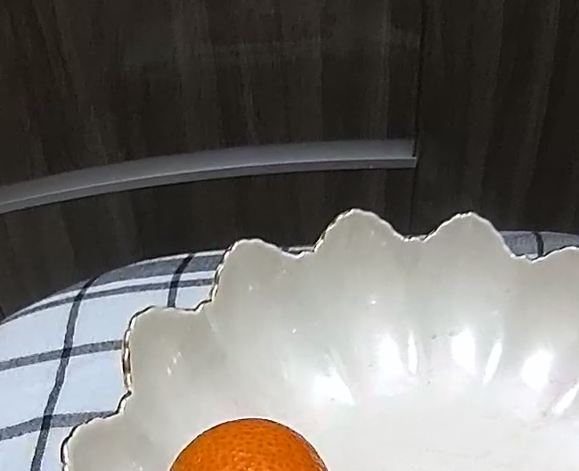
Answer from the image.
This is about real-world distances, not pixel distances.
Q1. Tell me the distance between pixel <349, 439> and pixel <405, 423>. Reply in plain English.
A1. I get 1.1 inches.

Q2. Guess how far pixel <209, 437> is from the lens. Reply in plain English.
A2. Pixel <209, 437> sits about 3.9 inches away.

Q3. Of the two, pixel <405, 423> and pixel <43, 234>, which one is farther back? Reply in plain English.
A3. pixel <43, 234>

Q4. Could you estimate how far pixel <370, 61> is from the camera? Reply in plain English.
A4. The depth is 23.9 inches.

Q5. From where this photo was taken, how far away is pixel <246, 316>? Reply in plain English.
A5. That's 9.6 inches.

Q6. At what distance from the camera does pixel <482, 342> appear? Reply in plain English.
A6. 10.5 inches from the camera.

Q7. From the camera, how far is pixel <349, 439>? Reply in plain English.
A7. Roughly 9.3 inches from the viewpoint.

